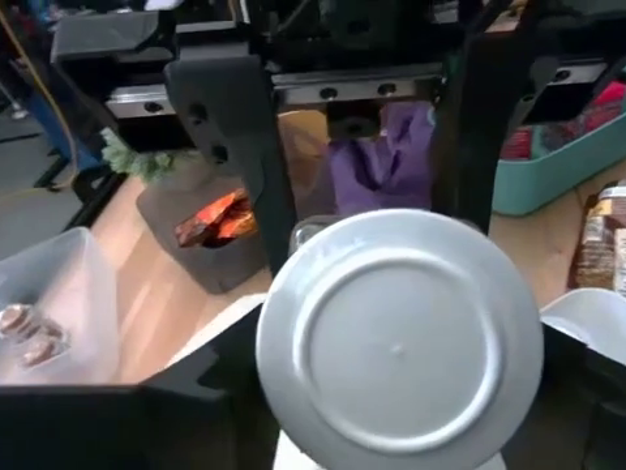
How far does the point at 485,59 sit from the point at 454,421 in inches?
4.09

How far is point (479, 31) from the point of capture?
0.119 m

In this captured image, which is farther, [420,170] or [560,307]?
[420,170]

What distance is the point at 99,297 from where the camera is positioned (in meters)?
0.453

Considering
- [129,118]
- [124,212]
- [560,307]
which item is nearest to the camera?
[129,118]

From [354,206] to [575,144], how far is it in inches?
8.20

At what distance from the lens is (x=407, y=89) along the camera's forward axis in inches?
5.62

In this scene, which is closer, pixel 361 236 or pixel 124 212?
pixel 361 236

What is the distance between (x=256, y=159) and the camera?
135 mm

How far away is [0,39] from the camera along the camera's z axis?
6.800 ft

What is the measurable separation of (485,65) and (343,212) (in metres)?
0.309

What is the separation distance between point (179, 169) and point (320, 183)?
20.9cm

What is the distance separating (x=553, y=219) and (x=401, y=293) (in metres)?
0.411

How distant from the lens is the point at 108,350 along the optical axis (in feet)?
1.380

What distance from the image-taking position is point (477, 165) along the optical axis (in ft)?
0.439

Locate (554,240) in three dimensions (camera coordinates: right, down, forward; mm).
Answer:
(231, 6, 392)

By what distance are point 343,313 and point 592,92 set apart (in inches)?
5.80

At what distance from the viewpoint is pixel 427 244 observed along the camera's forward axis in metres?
0.066

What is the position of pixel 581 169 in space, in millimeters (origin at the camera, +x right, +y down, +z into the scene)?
(263, -65, 401)

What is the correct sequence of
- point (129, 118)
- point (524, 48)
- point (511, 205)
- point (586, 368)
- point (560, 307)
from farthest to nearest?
point (511, 205)
point (560, 307)
point (129, 118)
point (524, 48)
point (586, 368)

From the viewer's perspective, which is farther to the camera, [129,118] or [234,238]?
[234,238]

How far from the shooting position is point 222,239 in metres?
0.464

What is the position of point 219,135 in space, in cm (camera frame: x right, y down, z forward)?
(-3.0, -3.2, 13.6)
